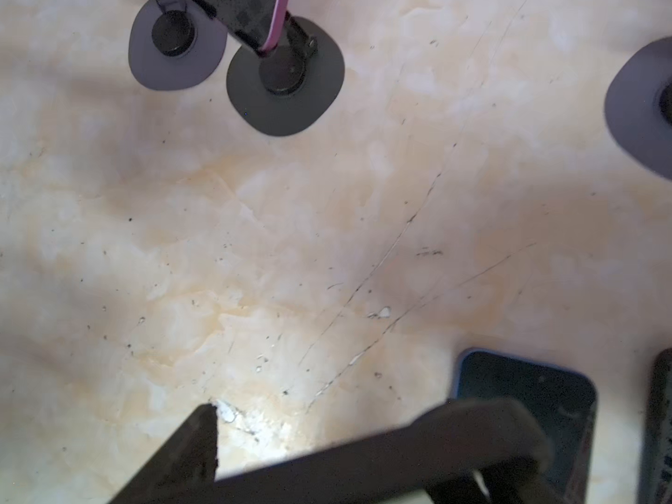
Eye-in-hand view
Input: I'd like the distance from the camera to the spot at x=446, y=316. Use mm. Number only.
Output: 193
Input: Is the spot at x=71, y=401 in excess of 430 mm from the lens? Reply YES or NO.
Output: NO
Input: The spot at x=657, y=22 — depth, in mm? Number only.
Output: 195
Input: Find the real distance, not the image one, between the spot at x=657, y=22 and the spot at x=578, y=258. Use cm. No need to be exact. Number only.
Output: 15
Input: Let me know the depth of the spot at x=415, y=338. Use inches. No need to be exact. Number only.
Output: 8
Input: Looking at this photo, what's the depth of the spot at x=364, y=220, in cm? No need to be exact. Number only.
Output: 21
